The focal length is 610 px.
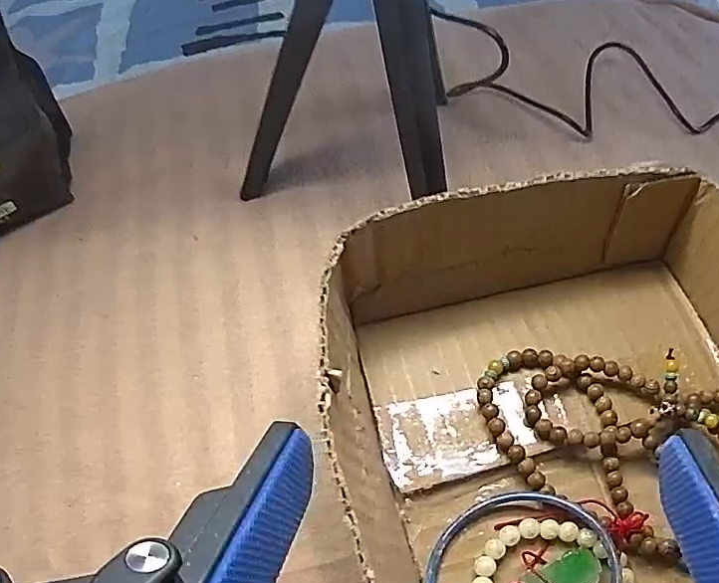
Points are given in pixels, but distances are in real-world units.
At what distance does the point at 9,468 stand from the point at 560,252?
276 mm

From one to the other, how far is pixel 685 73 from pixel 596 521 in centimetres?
32.1

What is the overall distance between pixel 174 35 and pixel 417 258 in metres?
0.332

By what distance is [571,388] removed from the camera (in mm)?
238

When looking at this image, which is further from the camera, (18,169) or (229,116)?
(229,116)

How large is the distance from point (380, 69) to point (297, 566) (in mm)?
299

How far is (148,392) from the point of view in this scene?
266mm

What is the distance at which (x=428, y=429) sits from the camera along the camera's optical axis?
0.236 m

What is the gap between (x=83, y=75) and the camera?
43.1 cm

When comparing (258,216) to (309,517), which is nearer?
(309,517)

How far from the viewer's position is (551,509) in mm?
214

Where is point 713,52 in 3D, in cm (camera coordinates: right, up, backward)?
(26.0, 18.4, -38.1)

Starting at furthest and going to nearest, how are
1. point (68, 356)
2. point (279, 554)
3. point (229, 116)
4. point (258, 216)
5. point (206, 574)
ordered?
point (229, 116) → point (258, 216) → point (68, 356) → point (279, 554) → point (206, 574)

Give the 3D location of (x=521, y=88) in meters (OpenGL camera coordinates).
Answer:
(0.098, 0.127, -0.358)

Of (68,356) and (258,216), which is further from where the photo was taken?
(258,216)

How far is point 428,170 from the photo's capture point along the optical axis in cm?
25.8

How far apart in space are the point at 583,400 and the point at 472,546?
7.5 cm

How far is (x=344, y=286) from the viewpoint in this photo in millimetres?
241

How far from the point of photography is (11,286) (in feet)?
1.006

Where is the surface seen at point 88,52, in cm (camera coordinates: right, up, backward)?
(-23.4, 19.3, -45.0)

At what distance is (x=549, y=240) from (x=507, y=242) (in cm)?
2.0

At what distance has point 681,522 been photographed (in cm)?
9.2

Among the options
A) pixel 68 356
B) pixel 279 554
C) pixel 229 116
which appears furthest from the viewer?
pixel 229 116
